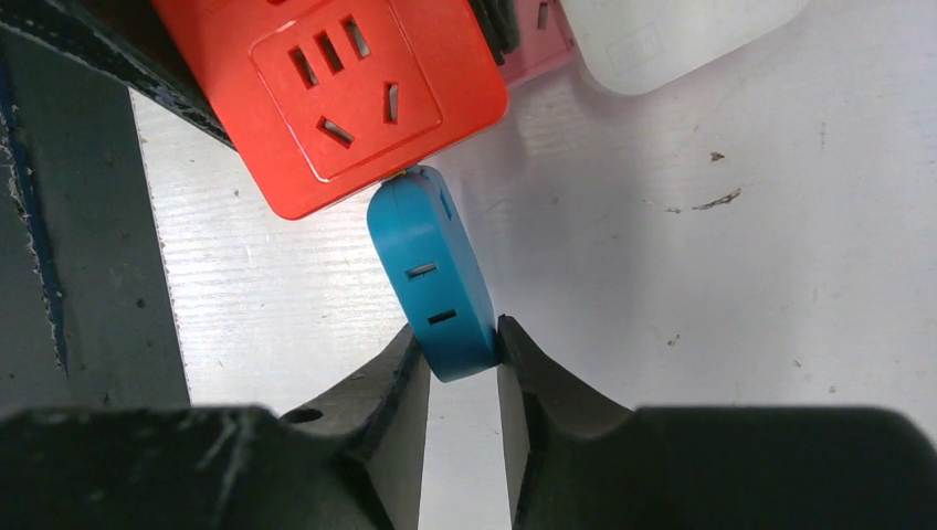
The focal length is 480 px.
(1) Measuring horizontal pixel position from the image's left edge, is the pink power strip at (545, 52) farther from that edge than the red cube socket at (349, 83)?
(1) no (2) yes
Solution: (2)
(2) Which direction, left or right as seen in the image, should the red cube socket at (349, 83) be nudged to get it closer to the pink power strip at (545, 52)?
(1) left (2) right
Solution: (2)
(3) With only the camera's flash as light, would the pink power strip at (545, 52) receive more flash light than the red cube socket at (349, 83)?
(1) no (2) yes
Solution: (1)
